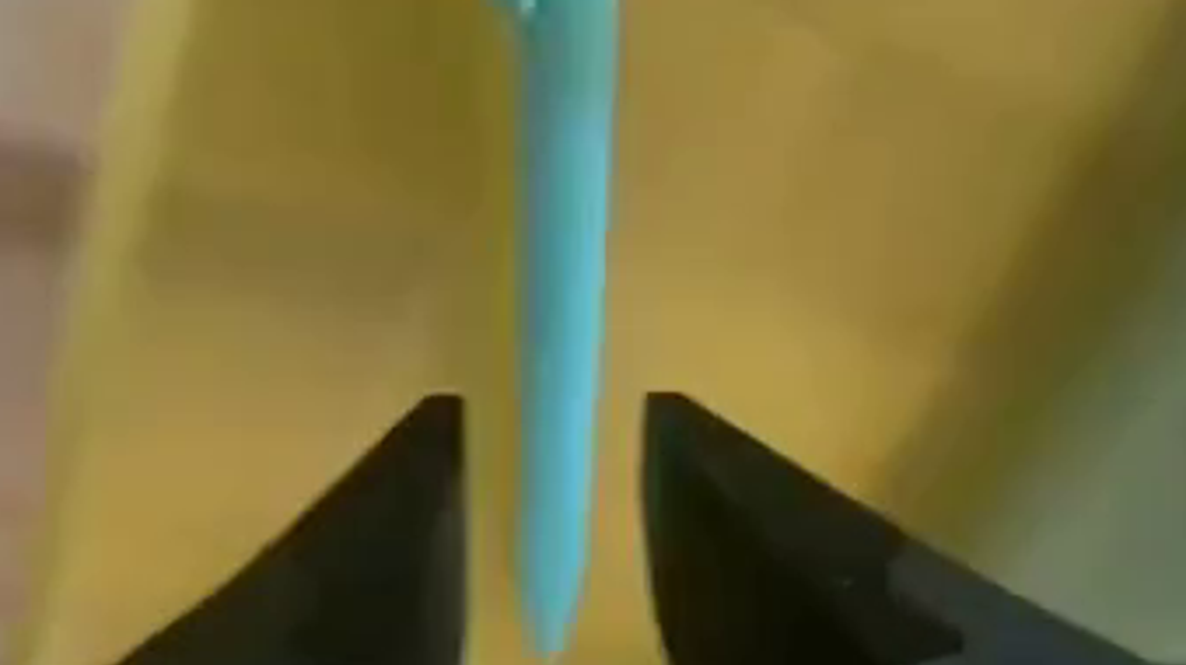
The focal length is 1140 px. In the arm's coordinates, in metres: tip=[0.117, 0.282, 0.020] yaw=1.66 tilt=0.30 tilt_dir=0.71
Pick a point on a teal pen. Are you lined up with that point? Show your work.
Teal pen: pixel (551, 141)
Spot straight below the gripper: (508, 279)
Error right in the image: about 0.004 m
Error up in the image: about 0.018 m
Image right, in the arm's axes = (cos(yaw), sin(yaw)) = (cos(1.66), sin(1.66)) = (-0.089, 0.996)
Image up, in the arm's axes = (-sin(yaw), cos(yaw)) = (-0.996, -0.089)
Move = error right * image right + error up * image up = 0.004 * (-0.089, 0.996) + 0.018 * (-0.996, -0.089) = (-0.018, 0.002) m
Target = tip + move = (0.117, 0.282) + (-0.018, 0.002) = (0.099, 0.284) m
Distance to move = sqrt((-0.018)^2 + 0.002^2) = 0.018 m
Lined up (within 0.02 m)? 0.018 < 0.02, so yes
